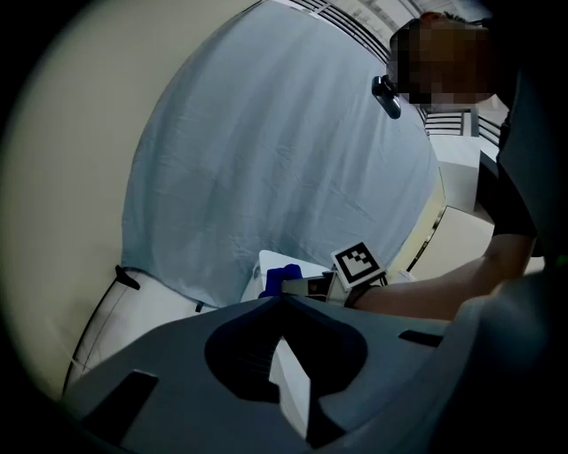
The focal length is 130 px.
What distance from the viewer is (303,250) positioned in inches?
26.00

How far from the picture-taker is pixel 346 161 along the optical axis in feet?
1.843

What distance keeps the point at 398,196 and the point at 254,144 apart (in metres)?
0.908

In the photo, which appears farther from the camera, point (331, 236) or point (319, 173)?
point (331, 236)

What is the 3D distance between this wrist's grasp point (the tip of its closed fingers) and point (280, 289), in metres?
0.170

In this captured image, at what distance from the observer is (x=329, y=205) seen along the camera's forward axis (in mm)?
614

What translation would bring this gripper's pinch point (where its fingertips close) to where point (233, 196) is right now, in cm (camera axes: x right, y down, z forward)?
(-20.9, -16.8, 40.5)

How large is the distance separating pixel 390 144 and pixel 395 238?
66.4 cm

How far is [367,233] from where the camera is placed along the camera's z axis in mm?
731

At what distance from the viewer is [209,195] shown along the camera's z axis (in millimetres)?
495

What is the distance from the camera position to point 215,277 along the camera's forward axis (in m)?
0.602

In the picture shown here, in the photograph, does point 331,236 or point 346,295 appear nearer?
point 346,295

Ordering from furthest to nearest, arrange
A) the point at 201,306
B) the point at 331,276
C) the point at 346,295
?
the point at 201,306, the point at 331,276, the point at 346,295

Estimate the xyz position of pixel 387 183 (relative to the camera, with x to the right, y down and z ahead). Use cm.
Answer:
(60.6, -24.5, 65.4)

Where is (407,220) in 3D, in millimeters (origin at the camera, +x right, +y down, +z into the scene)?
(948, -34, 812)

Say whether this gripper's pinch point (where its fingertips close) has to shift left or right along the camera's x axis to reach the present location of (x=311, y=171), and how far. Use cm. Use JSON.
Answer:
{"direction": "right", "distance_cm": 11.2}

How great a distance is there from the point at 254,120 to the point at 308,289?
0.582 meters

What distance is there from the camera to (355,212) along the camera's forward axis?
660 mm

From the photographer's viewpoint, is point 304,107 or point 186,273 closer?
point 304,107

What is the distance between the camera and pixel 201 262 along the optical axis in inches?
22.26

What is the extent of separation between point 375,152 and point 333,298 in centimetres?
75.7

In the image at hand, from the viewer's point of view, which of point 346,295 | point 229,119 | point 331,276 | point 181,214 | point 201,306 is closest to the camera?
point 346,295

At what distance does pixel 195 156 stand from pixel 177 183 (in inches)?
5.38

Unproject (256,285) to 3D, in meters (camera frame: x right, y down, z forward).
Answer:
(-0.092, 0.200, 0.415)

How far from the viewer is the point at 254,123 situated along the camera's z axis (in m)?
0.439

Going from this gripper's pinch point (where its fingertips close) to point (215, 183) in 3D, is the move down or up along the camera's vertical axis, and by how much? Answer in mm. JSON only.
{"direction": "up", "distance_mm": 219}

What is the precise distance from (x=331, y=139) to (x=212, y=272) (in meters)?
0.832
